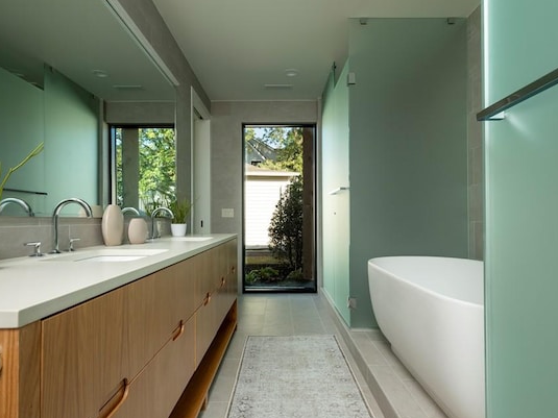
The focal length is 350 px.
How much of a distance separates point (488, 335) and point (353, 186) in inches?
69.2

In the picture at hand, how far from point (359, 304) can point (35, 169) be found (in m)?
2.22

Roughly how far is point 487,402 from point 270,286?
363 centimetres

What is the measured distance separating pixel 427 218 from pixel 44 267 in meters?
2.48

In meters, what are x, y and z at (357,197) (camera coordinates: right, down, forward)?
(0.60, -0.09, 2.67)

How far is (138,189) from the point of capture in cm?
225

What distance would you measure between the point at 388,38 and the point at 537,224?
2.32 m

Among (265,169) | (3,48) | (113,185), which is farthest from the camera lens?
(265,169)

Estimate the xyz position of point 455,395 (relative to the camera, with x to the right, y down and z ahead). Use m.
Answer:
(0.67, 0.71, 1.30)

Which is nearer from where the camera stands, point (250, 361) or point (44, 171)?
point (44, 171)

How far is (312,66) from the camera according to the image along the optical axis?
347 centimetres

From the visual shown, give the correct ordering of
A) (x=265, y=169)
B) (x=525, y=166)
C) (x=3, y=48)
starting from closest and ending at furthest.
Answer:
(x=525, y=166), (x=3, y=48), (x=265, y=169)

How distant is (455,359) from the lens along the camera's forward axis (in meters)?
1.29

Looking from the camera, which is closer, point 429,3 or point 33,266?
point 33,266

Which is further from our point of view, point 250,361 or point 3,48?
point 250,361

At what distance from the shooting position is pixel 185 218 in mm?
2964

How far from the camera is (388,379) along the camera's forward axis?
180 centimetres

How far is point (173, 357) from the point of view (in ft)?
3.90

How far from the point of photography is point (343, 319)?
288cm

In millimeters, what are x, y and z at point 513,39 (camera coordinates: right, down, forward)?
(607, -439, 908)

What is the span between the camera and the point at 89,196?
1747mm

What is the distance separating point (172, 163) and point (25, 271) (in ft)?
6.77

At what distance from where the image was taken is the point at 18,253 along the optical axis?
48.9 inches
